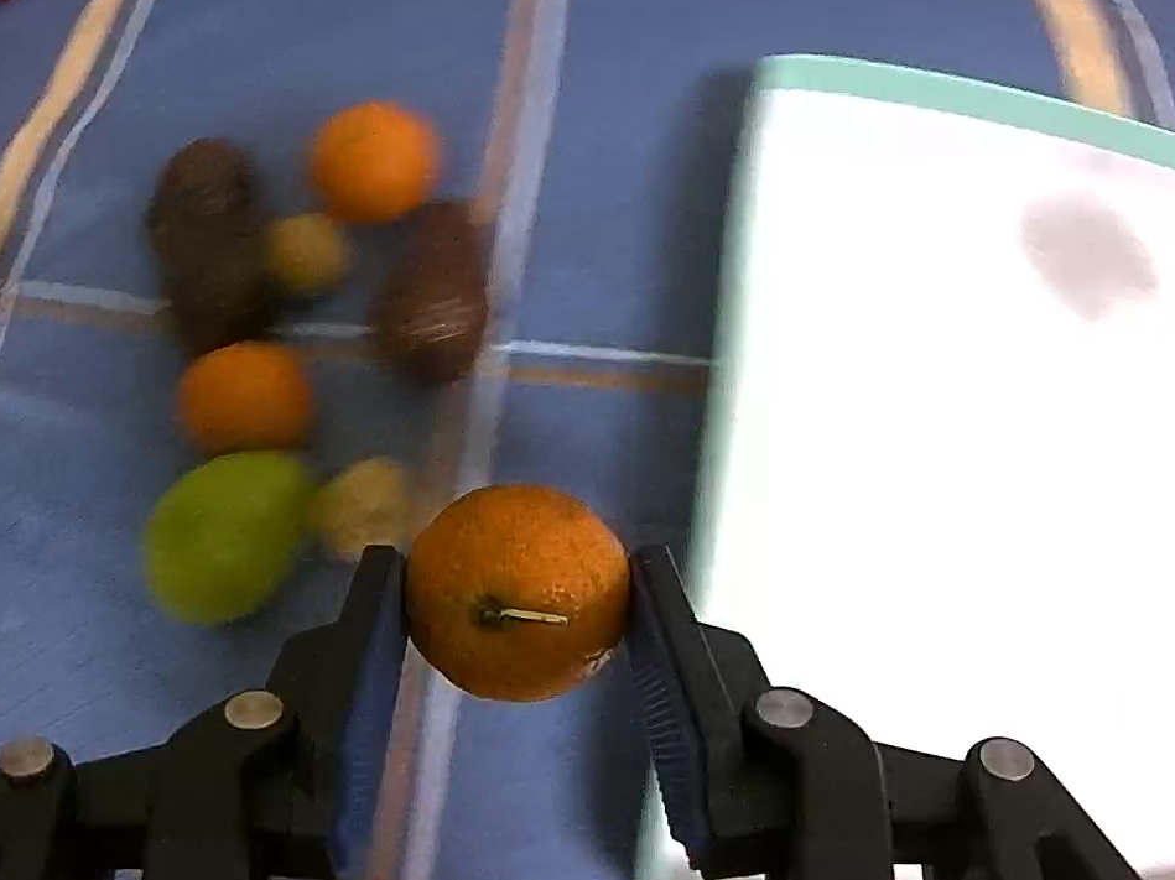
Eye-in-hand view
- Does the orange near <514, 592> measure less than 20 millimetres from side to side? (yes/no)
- No.
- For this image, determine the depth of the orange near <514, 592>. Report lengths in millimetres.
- 98 millimetres.
